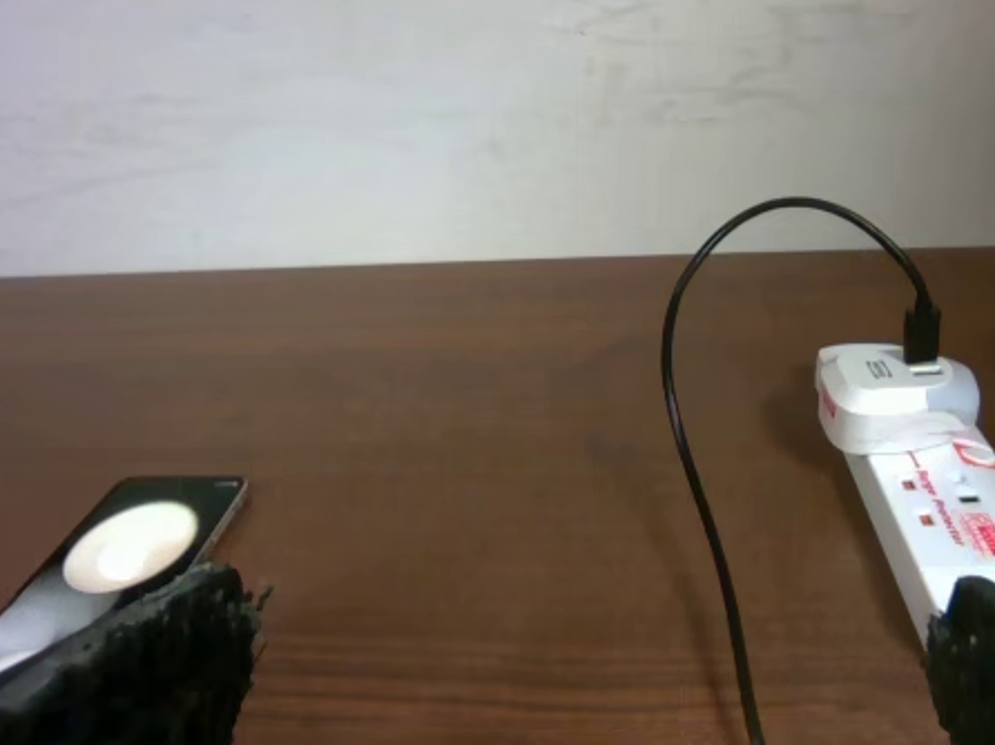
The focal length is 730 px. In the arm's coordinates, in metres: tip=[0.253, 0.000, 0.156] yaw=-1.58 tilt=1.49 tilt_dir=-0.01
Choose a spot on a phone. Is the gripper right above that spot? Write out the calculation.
Phone: pixel (152, 525)
Going straight down, the gripper lands: below the image
Error right in the image ≈ -0.225 m
Error up in the image ≈ 0.193 m
Image right, in the arm's axes = (cos(yaw), sin(yaw)) = (cos(-1.58), sin(-1.58)) = (-0.009, -1.000)
Image up, in the arm's axes = (-sin(yaw), cos(yaw)) = (1.000, -0.009)
Move = error right × image right + error up × image up = -0.225 × (-0.009, -1.000) + 0.193 × (1.000, -0.009) = (0.195, 0.223) m
Goal = tip + move = (0.253, 0.000) + (0.195, 0.223) = (0.448, 0.223) m
Length of the move = √(0.195² + 0.223²) = 0.296 m
Lined up (within 0.02 m)? 0.296 ≥ 0.02, so no
